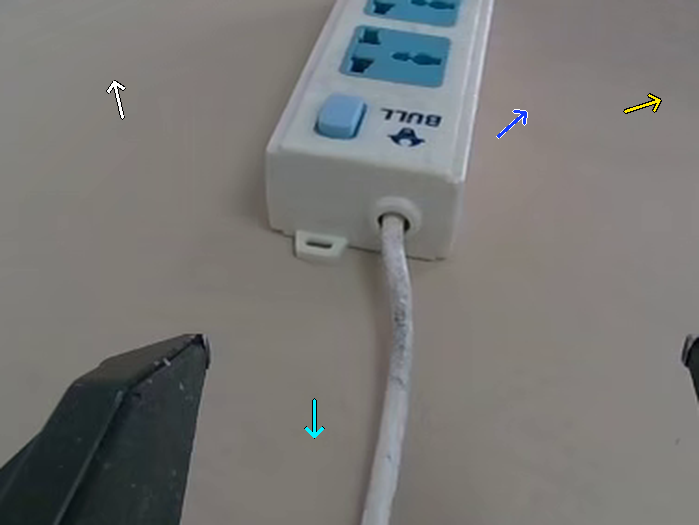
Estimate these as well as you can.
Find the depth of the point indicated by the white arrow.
29.6 centimetres.
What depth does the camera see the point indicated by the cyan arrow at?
17.9 centimetres.
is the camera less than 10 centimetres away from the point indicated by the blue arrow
No.
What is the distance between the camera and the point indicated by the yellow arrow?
29.5 centimetres.
